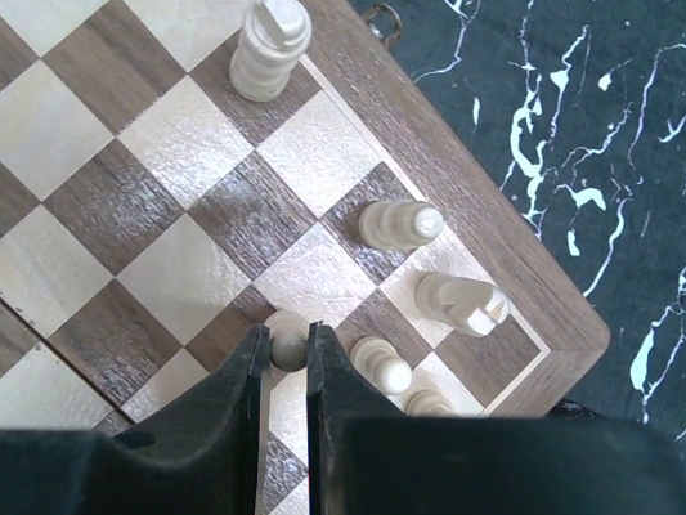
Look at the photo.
- What's the depth to the point at 228,424?
- Close to 8.0 cm.
- So which is further, the board at 454,189 or the light pawn at 291,339?
- The board is further away.
- depth from camera for the point at 52,151
- Estimated at 16.3 cm.
- farther from camera: the point at 175,438 or the point at 407,31?
- The point at 407,31 is further away.
- Give the 3D distance separating the light pawn at 291,339 and the point at 52,151.
- About 9.1 cm.
